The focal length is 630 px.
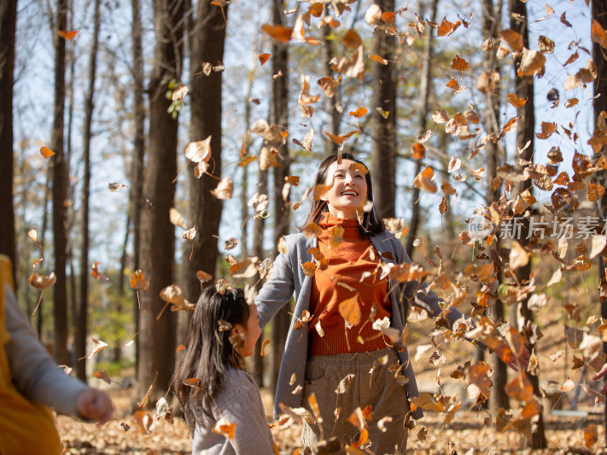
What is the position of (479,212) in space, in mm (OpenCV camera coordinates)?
(773, -68, 2735)

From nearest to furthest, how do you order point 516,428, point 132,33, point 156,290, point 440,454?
point 516,428 → point 440,454 → point 156,290 → point 132,33

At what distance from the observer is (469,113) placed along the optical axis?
2373 millimetres

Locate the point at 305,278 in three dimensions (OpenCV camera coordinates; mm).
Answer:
(8, 232, 2829)

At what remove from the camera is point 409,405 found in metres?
2.82

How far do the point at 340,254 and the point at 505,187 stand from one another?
0.78m

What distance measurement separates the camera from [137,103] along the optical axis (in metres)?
12.6

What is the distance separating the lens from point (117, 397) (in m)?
13.7

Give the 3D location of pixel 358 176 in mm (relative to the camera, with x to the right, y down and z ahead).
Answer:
(254, -235, 2861)

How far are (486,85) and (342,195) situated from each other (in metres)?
0.83

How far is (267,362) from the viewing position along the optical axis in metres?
16.9

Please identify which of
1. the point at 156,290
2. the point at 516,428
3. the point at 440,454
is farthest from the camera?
the point at 156,290

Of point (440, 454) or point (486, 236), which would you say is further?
point (440, 454)

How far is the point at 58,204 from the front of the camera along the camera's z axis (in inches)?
394

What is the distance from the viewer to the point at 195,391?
237cm

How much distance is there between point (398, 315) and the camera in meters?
2.86

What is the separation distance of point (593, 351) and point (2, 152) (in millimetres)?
6606

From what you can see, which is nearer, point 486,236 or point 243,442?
point 243,442

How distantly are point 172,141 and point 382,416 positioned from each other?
17.3 ft

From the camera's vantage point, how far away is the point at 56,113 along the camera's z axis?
10.3 metres

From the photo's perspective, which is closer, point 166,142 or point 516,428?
point 516,428

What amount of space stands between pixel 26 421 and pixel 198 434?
0.90 metres

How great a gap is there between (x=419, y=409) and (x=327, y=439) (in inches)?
17.1
